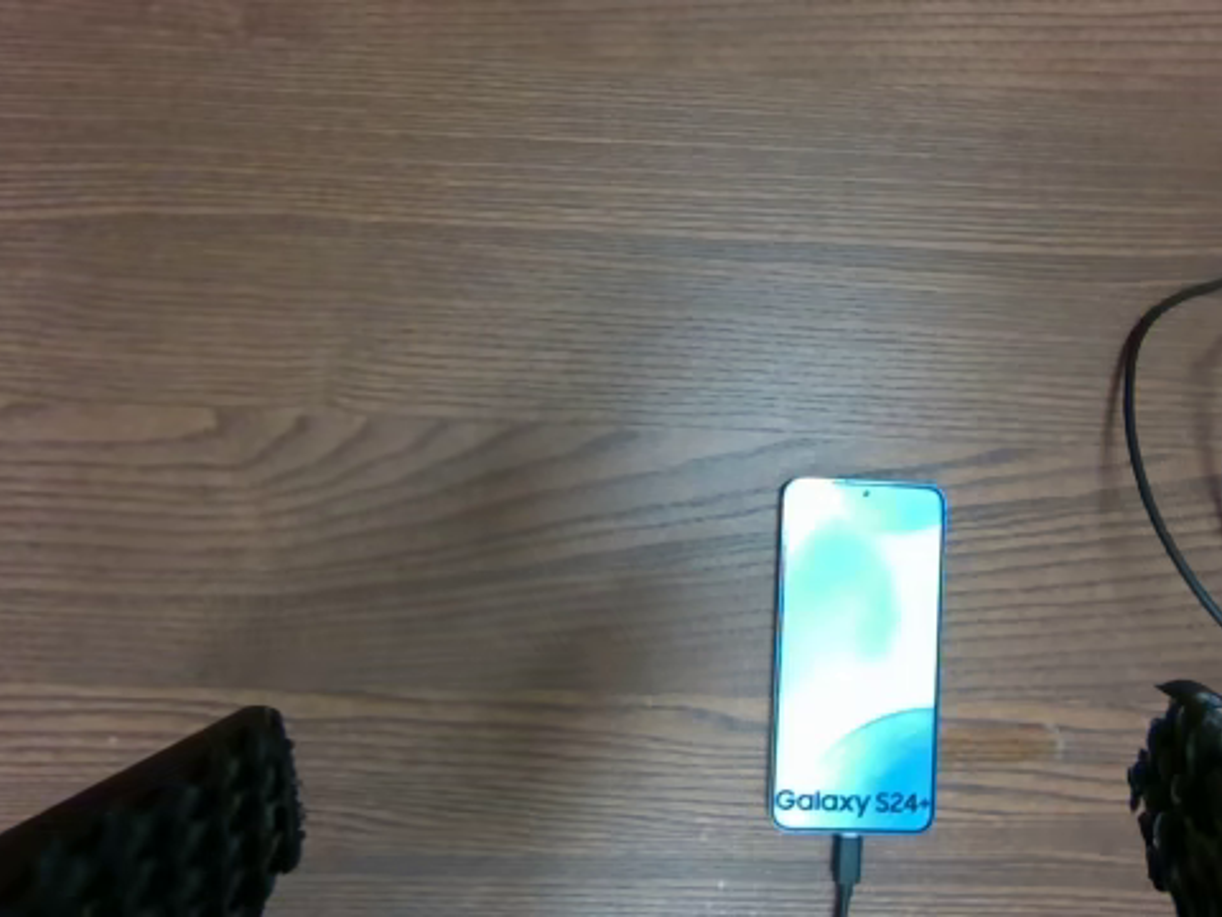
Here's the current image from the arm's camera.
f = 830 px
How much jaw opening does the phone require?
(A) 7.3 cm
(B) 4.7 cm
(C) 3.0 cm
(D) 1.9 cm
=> A
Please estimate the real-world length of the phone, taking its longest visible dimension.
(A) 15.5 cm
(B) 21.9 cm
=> A
